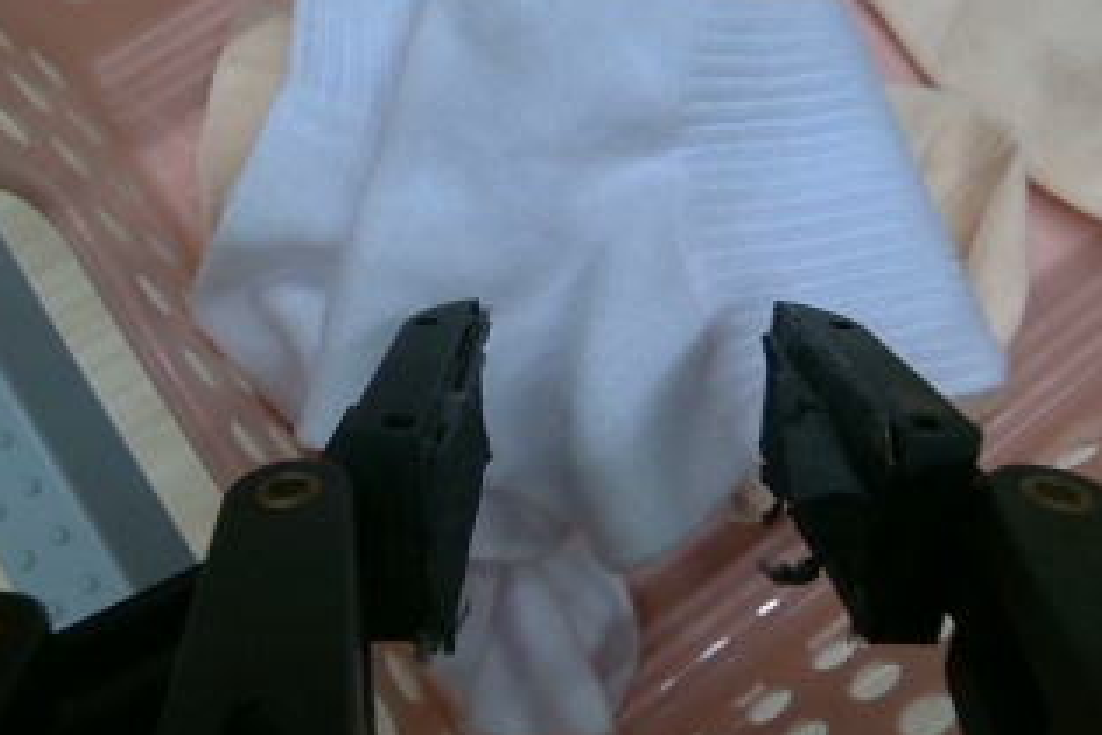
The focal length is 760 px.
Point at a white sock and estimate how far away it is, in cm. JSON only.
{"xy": [638, 176], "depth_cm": 11.6}
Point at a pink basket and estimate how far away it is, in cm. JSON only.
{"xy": [26, 19], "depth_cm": 15.2}
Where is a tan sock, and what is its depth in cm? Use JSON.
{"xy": [1065, 12], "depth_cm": 18.0}
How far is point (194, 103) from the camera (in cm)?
17.3
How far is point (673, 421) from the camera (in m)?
0.11
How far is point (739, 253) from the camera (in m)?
0.12
